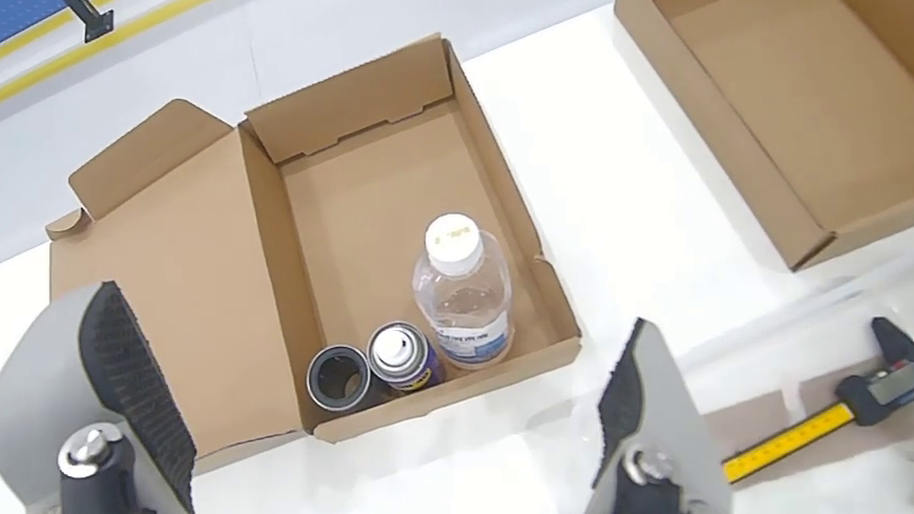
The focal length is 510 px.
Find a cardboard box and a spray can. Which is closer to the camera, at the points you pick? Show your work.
Cardboard box: pixel (879, 46), depth ≈ 43.8 cm
Spray can: pixel (403, 358), depth ≈ 33.9 cm
Compare the depths: 33.9 < 43.8
Closer: spray can
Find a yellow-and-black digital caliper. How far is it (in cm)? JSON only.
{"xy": [866, 397], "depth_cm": 34.5}
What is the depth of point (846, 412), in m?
0.351
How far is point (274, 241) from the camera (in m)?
0.462
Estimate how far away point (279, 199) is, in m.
0.512
